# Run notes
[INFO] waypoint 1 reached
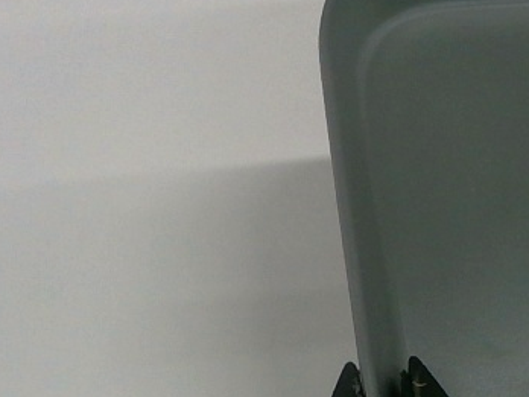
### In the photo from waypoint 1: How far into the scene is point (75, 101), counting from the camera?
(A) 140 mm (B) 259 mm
B

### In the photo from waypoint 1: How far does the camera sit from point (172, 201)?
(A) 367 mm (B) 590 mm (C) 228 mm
C

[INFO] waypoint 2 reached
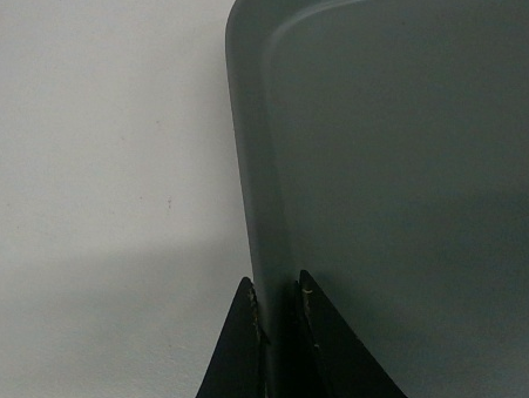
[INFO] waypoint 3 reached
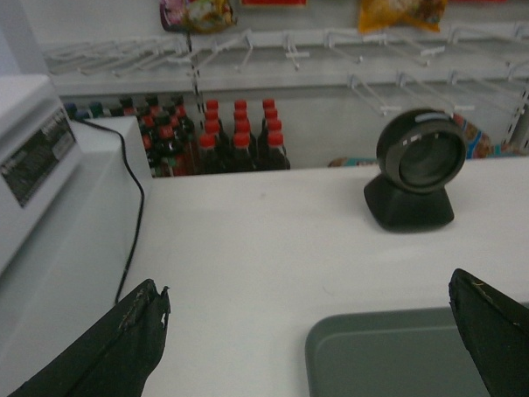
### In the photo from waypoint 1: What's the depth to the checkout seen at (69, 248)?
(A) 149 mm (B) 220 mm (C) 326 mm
B

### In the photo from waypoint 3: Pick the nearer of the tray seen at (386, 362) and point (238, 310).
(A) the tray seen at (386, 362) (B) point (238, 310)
A

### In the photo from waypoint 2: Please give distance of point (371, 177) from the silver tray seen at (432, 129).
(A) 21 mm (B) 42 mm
A

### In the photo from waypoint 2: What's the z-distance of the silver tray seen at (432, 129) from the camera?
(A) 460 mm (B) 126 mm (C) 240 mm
B

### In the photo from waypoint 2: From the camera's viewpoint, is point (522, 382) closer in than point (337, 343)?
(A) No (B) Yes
A

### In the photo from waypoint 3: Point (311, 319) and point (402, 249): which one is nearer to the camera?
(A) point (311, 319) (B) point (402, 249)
A

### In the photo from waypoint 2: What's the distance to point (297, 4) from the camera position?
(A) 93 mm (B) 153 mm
B

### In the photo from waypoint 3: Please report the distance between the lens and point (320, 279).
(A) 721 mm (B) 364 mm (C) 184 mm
B

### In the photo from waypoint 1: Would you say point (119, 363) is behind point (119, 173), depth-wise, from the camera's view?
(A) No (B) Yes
A

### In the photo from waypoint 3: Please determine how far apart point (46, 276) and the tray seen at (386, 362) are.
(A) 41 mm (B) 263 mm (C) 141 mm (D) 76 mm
B

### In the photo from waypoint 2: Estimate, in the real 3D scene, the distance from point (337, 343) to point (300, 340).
10 mm

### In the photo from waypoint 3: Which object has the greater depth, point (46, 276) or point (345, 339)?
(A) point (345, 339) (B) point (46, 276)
A

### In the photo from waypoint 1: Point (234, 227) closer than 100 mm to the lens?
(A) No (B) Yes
A

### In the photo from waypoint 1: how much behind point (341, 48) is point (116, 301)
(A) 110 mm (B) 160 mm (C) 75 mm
C

